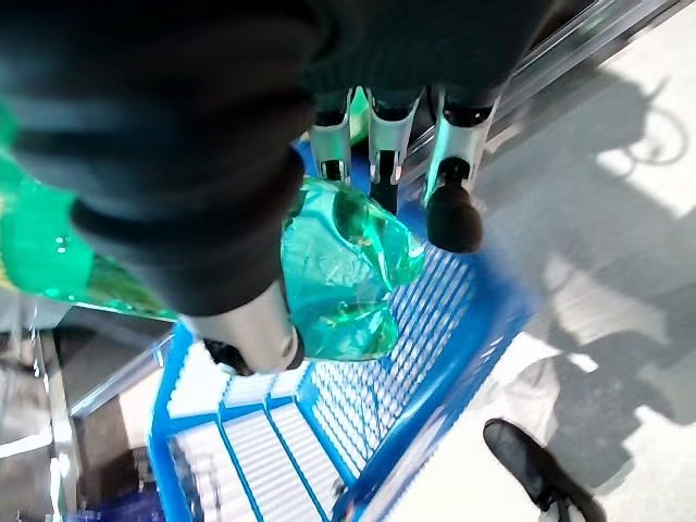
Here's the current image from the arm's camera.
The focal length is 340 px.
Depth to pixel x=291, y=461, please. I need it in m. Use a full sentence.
The camera sees pixel x=291, y=461 at a depth of 0.425 m.

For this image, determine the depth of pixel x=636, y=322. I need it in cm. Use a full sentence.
Pixel x=636, y=322 sits 50.0 cm from the camera.

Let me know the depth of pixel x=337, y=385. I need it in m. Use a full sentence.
From the lens, pixel x=337, y=385 is about 0.478 m away.

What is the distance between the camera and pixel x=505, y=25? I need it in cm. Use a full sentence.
Pixel x=505, y=25 appears at a camera distance of 6.2 cm.

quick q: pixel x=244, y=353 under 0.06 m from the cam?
nope

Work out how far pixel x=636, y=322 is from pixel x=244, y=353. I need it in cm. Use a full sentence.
In the real scene, pixel x=636, y=322 and pixel x=244, y=353 are separated by 62.5 cm, point to point.

